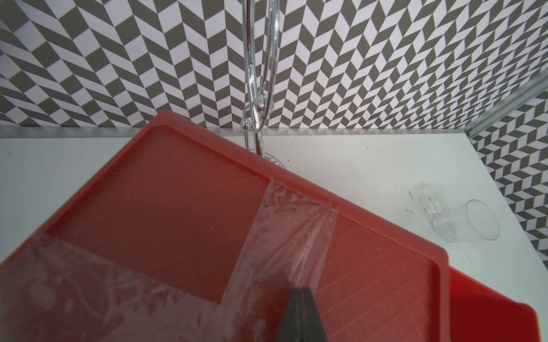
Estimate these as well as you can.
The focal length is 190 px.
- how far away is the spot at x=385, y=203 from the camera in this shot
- around 42.9 cm
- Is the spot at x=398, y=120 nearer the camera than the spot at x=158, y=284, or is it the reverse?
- the spot at x=158, y=284
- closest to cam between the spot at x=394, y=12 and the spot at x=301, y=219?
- the spot at x=301, y=219
